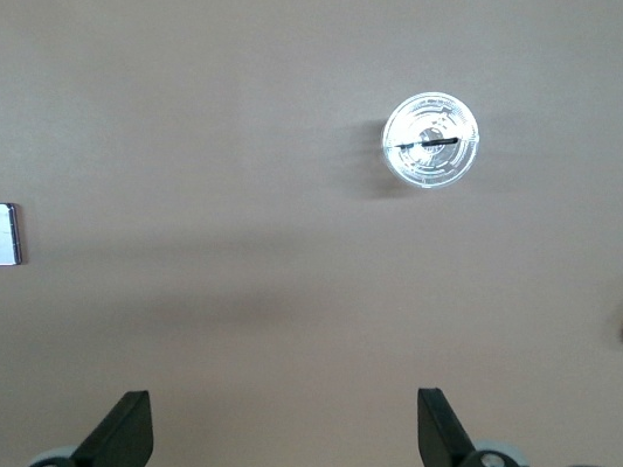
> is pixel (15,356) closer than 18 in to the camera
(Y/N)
N
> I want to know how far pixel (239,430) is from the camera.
26.1 in
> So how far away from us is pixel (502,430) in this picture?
25.5 in
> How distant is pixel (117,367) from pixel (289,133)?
16.4 in
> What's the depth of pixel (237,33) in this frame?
23.0 in
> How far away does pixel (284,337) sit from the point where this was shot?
25.2 in
